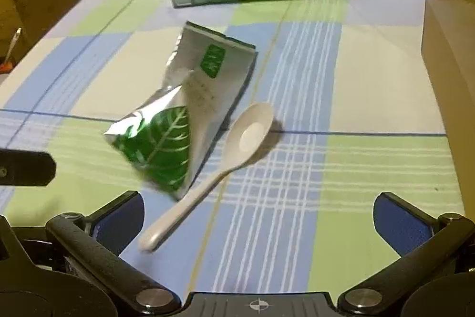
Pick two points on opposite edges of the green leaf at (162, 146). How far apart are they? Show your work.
Physical span ~ 5.5 cm
Edge pixels: (140, 169), (188, 121)
Span in pixels = sqrt((188 - 140)**2 + (169 - 121)**2) = 68 px
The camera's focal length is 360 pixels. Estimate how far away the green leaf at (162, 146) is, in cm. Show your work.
Distance from the camera = focal length * physical span / span in pixels = 360 * 5.5 / 68 = 29.1 cm
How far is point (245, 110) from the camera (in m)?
0.31
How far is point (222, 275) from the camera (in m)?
0.22
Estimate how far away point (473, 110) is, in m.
0.20
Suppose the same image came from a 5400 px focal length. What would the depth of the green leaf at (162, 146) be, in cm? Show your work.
Distance from the camera = focal length * physical span / span in pixels = 5400 * 5.5 / 68 = 436.8 cm
